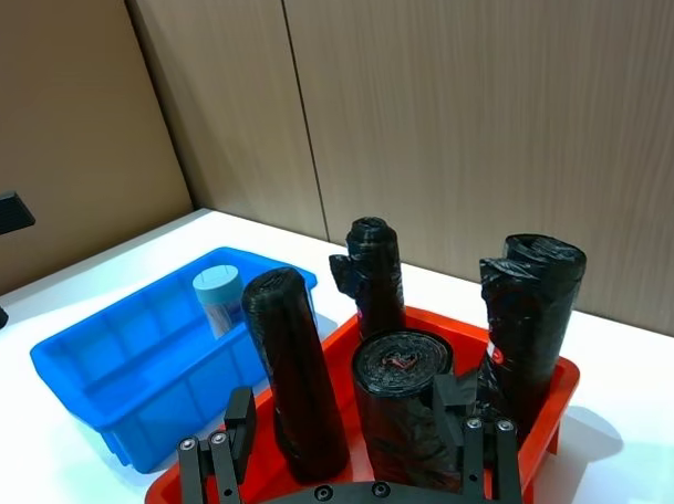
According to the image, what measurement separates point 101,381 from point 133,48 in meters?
0.629

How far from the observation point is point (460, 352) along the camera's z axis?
353 millimetres

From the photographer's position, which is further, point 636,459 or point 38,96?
point 38,96

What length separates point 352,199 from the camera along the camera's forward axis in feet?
2.030

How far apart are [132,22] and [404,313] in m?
0.781

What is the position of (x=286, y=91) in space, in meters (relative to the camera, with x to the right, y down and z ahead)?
(-0.071, -0.226, 0.612)

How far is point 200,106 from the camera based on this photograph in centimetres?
77.7

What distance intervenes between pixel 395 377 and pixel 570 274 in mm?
126

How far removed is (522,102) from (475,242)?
6.52 inches

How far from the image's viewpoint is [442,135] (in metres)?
0.477

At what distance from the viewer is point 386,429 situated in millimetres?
189

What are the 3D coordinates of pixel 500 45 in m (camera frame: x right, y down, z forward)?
(0.149, -0.187, 0.396)

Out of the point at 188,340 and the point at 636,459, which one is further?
the point at 188,340

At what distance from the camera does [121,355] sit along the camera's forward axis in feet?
1.575

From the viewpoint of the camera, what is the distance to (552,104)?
0.387m

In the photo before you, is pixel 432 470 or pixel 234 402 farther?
pixel 432 470

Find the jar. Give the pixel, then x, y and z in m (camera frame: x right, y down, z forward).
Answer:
[219, 302], at (-0.122, 0.052, 0.451)

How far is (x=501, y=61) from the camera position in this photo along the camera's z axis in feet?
1.317

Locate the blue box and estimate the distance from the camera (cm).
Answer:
(104, 361), 46.8 cm
